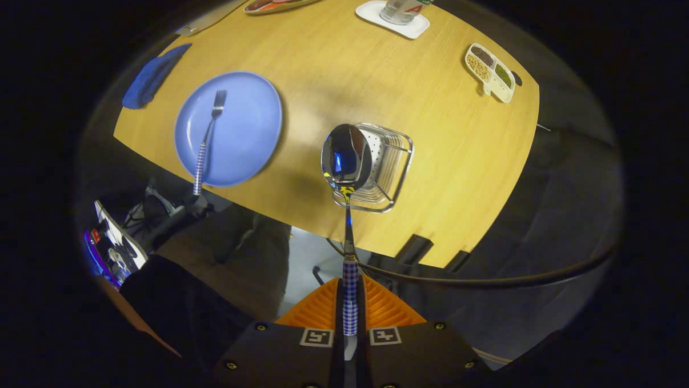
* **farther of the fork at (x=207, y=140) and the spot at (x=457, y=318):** spot at (x=457, y=318)
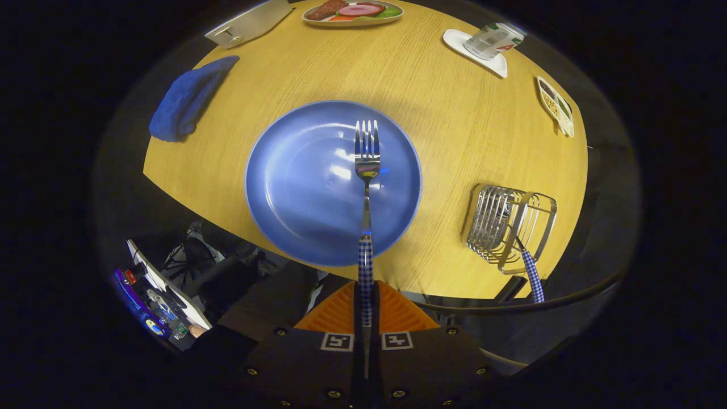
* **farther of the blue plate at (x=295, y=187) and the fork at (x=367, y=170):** blue plate
